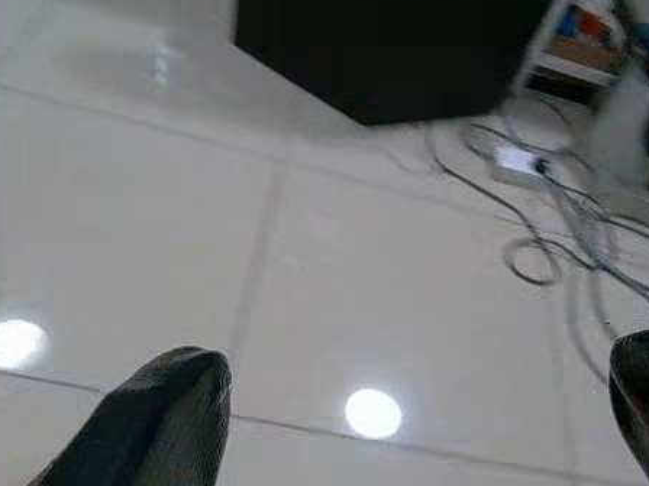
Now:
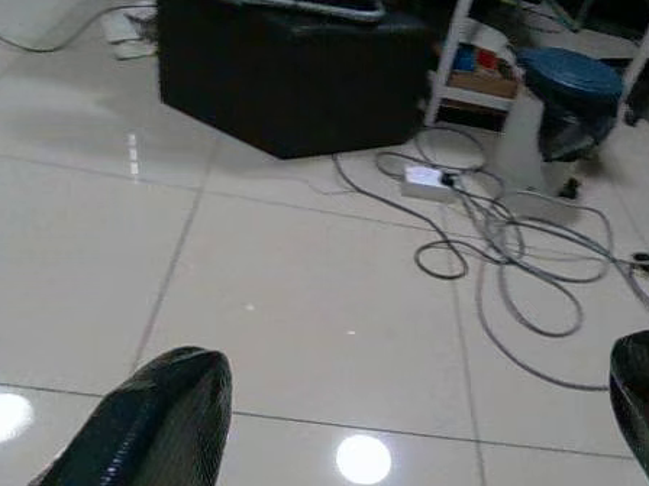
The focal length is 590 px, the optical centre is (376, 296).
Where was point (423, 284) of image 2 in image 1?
[512, 288]
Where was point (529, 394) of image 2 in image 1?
hidden
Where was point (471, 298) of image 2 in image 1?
[560, 308]
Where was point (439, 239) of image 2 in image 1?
[530, 235]
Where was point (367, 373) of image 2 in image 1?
[462, 394]
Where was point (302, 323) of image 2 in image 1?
[394, 330]
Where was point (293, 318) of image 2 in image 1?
[385, 325]
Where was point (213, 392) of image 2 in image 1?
on the gripper
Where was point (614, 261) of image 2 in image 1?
out of view
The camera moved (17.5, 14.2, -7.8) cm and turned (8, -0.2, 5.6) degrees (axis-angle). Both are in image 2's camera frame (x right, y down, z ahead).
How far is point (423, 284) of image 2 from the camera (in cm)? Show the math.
Same point in image 1: (512, 288)
Lens distortion: small
With the camera's turn undone = (512, 288) rotated by (-8, 0.2, -5.6) degrees = (518, 357)
Disparity in x = 518 − 423 = 95 px
Pixels from centre = 518 − 376 = 142 px
Depth = (focal length × move right − pixels from centre × move ahead) ÷ disparity = (590 × 17.5 − 142 × (-7.8)) ÷ 95 = (10325 − (-1107.6)) ÷ 95 = 11432.6 ÷ 95 = 120.3 cm
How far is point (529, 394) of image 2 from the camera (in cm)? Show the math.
Same point in image 1: hidden, so can't triangulate
Estimated depth ≈ 102.7 cm
